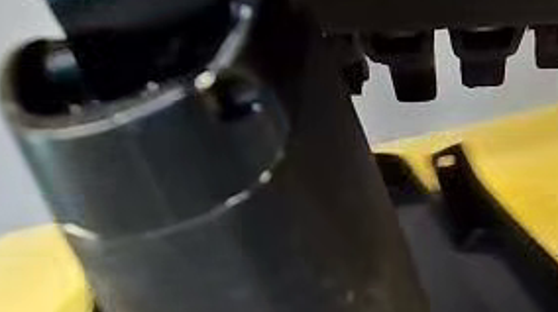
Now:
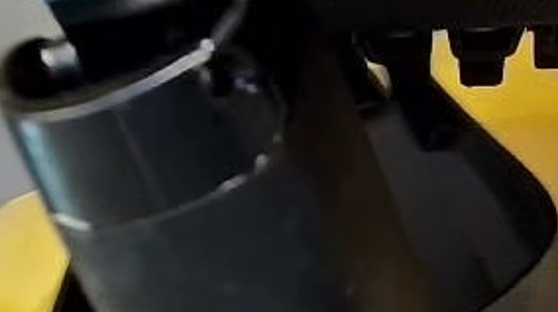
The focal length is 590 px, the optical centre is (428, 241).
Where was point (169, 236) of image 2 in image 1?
on the gripper
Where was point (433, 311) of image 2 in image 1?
on the gripper
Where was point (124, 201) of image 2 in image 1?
on the gripper
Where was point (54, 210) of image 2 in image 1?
on the gripper
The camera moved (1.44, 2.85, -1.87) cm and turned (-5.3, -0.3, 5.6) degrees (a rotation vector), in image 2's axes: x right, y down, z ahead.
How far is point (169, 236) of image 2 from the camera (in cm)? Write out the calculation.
In image 1: it moves with the camera, so can't triangulate
Depth by eye: about 5.5 cm
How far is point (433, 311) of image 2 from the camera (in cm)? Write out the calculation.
In image 1: it moves with the camera, so can't triangulate
Depth by eye: about 7.6 cm
